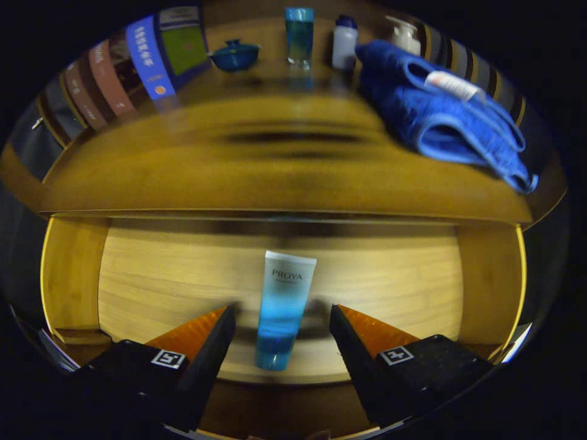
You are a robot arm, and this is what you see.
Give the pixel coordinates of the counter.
[228, 170]

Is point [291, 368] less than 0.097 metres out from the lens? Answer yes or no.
No.

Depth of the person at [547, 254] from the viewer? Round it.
I don't see a person.

